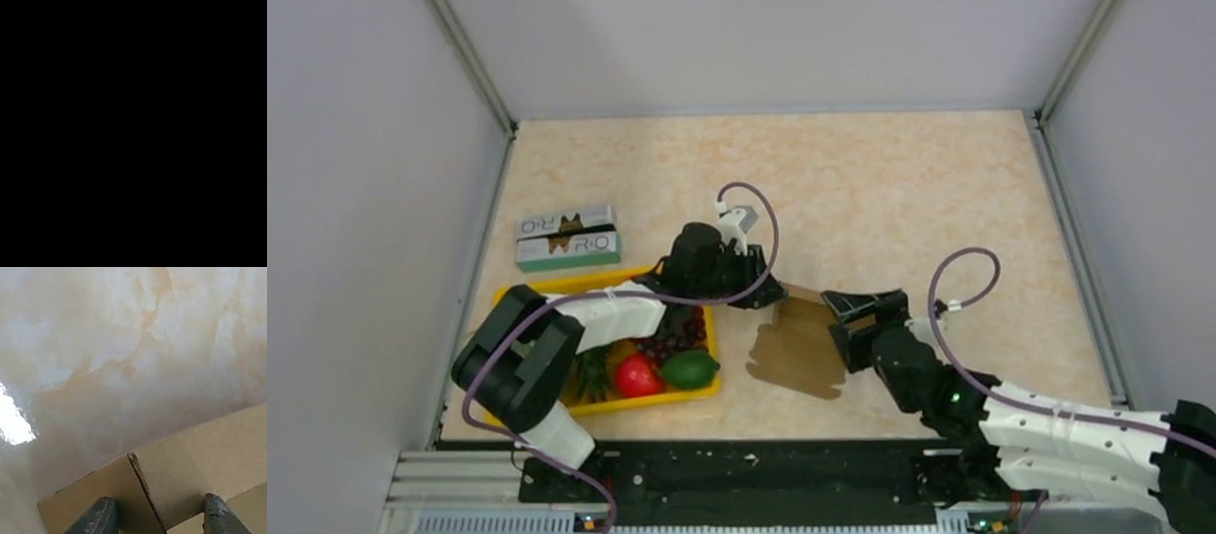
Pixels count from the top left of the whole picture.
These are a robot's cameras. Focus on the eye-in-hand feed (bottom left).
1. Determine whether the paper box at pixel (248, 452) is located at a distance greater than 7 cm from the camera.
Yes.
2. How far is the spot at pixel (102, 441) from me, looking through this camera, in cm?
About 21.9 cm.
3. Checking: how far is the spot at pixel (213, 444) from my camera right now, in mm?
About 152 mm.
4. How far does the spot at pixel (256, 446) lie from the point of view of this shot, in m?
About 0.161 m.
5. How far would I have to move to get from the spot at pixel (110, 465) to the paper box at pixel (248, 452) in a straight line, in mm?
About 47 mm.
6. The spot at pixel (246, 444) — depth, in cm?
About 15.9 cm.
